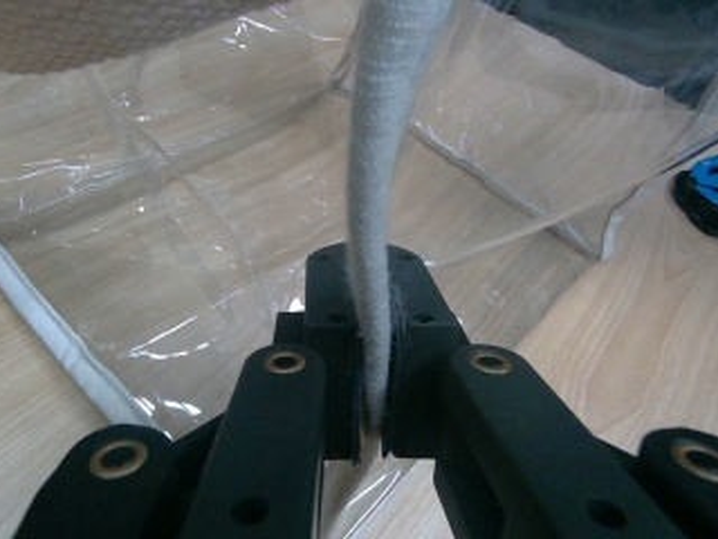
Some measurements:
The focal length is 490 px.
### Work out whether the spot at (63,234) or the spot at (32,441) is the more distant one.
The spot at (63,234)

### How big is the depth gap between the spot at (319,239) and the spot at (290,398)?
Approximately 182 millimetres

### Estimate the distance from the camera to the spot at (140,299).
Approximately 201 millimetres

### In this image, which is closer: the spot at (420,394) or the spot at (131,129)?
The spot at (420,394)

